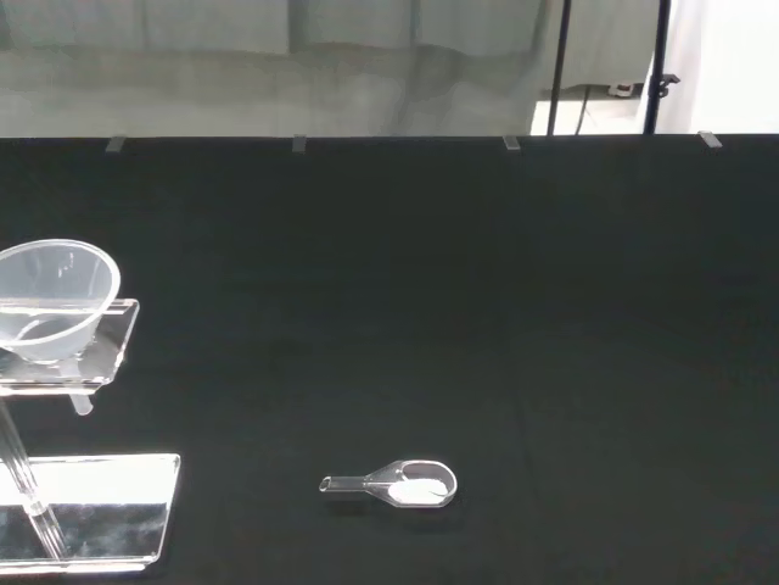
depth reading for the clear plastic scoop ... 0.59 metres
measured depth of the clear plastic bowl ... 0.47 metres
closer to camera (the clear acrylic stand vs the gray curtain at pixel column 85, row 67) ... the clear acrylic stand
